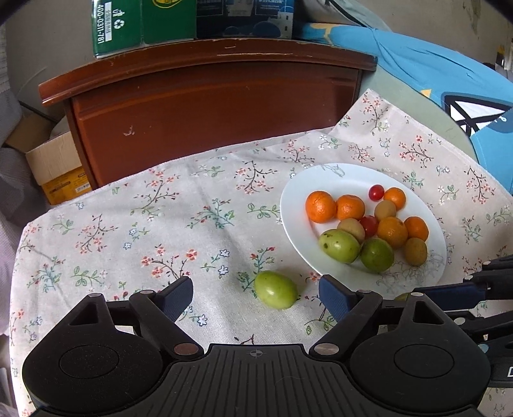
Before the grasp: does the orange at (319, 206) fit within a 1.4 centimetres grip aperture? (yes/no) No.
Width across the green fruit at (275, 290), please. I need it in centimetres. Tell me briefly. From the image, the width of the green fruit at (275, 290) is estimated at 3.6 centimetres.
